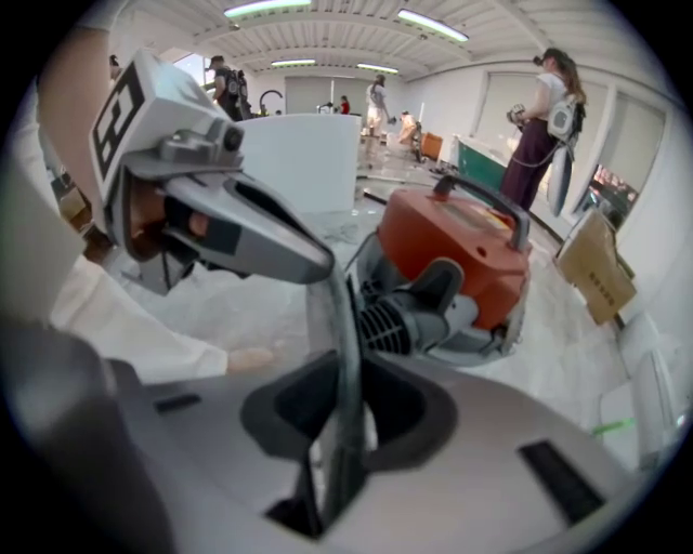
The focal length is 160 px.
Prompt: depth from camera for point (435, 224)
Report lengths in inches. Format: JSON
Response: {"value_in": 5.3}

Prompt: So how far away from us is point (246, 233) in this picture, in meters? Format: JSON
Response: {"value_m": 0.089}

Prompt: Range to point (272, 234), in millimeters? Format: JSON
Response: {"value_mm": 95}

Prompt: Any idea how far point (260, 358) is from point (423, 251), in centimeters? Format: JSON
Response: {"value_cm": 48.1}

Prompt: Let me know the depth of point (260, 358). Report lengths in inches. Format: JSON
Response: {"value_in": 15.4}

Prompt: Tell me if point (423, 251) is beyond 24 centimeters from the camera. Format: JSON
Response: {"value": false}

